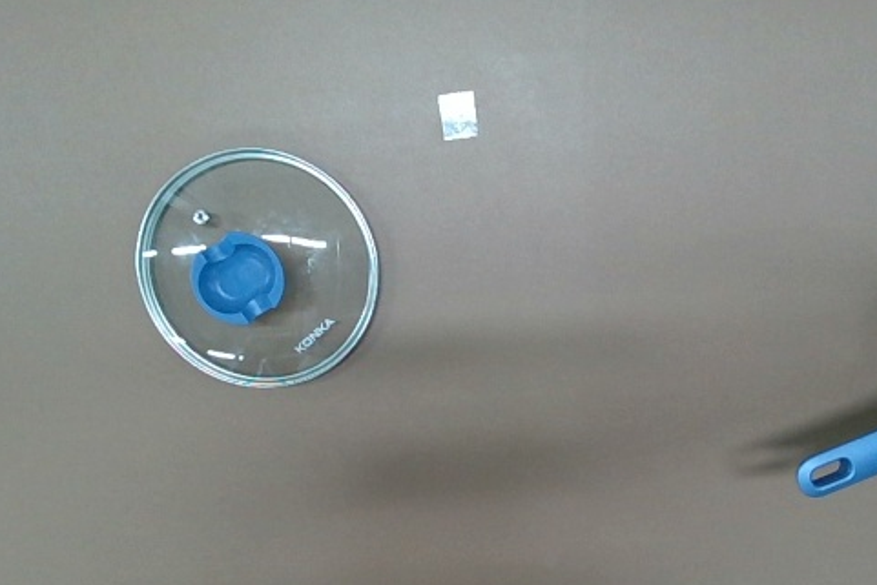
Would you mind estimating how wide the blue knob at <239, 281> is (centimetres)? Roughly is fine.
6

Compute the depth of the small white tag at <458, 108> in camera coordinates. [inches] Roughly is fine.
19

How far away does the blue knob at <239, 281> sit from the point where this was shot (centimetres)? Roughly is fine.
47

